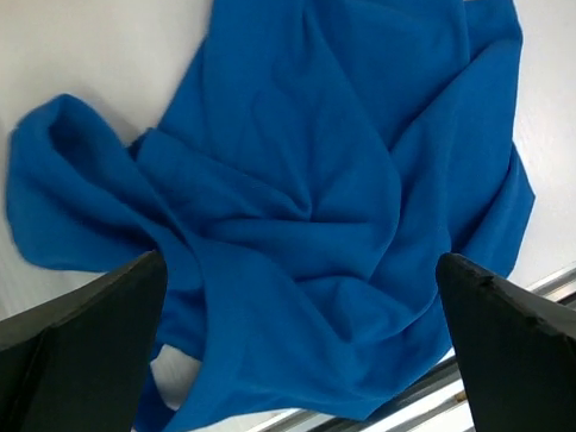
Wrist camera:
Give me the depth of the spot at (x=164, y=49).
a. 42.4 inches
b. 23.1 inches
c. 12.5 inches
-> c
Report the depth value at the spot at (x=120, y=133).
a. 55.9 inches
b. 12.6 inches
c. 26.5 inches
-> b
What's the distance between the spot at (x=352, y=7) and the spot at (x=471, y=87)?
a. 3.8 inches
b. 5.8 inches
c. 8.8 inches
d. 2.5 inches
-> a
Find the depth of the spot at (x=161, y=95).
a. 59.6 inches
b. 12.6 inches
c. 27.4 inches
d. 5.8 inches
-> b
Find the distance between the spot at (x=224, y=194) and the camera.
a. 12.1 inches
b. 7.1 inches
c. 20.7 inches
-> a
What's the z-distance of the spot at (x=352, y=7) from the camera?
a. 29.4 inches
b. 11.8 inches
c. 18.6 inches
-> b
The spot at (x=308, y=250) from the spot at (x=161, y=95), distance?
a. 27.8 inches
b. 9.7 inches
c. 16.4 inches
d. 5.7 inches
-> d
How far off is the spot at (x=308, y=250) from whoever took this picture?
a. 12.4 inches
b. 3.2 inches
c. 1.6 inches
d. 6.3 inches
-> a
